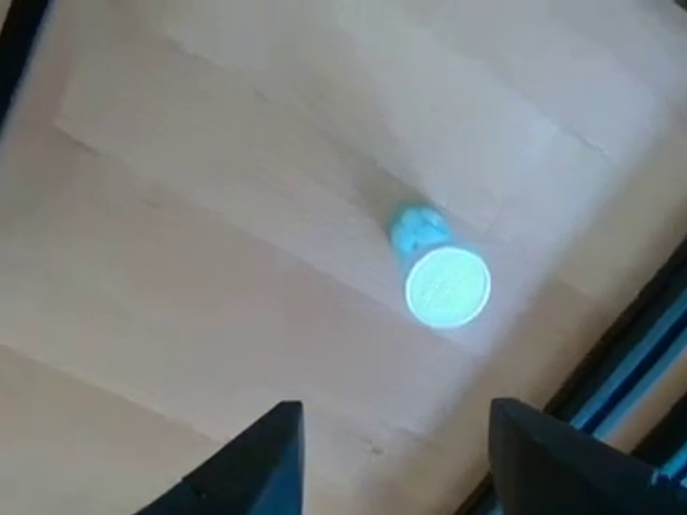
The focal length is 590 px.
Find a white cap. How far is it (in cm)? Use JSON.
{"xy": [447, 284], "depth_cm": 17.7}
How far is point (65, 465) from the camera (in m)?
0.275
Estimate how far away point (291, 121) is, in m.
0.216
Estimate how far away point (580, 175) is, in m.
0.228
